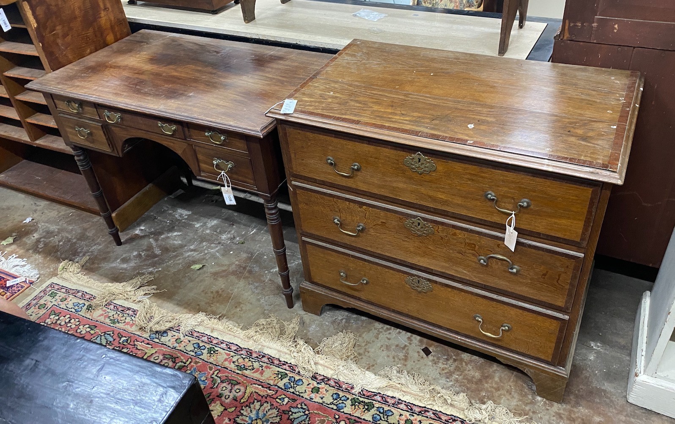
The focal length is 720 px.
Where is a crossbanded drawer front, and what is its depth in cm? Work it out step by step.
Location: (445, 183)
Opposite edges: (285, 148), (591, 216)
Span in pixels = √((591 - 285)² + (216 - 148)²) = 313 px
Real span ≈ 82.2 cm
Distance = focal length × real span / span in pixels = 720 × 82.2 / 313 = 189.1 cm
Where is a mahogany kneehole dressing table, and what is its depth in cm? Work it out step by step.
Location: (182, 111)
Opposite edges: (30, 83), (275, 130)
Span in pixels = √((275 - 30)² + (130 - 83)²) = 249 px
Real span ≈ 81.4 cm
Distance = focal length × real span / span in pixels = 720 × 81.4 / 249 = 235.4 cm
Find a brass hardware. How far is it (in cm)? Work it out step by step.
Location: (519, 204)
Opposite edges: (485, 198), (529, 207)
Span in pixels = √((529 - 485)² + (207 - 198)²) = 45 px
Real span ≈ 11.3 cm
Distance = focal length × real span / span in pixels = 720 × 11.3 / 45 = 180.8 cm
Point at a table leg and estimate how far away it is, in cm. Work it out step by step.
Location: (278, 247)
Opposite edges: (269, 198), (289, 308)
Span in pixels = √((289 - 269)² + (308 - 198)²) = 112 px
Real span ≈ 36.7 cm
Distance = focal length × real span / span in pixels = 720 × 36.7 / 112 = 235.9 cm
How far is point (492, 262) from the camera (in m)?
1.99
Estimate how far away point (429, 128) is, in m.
1.86
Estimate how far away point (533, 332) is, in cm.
207.7
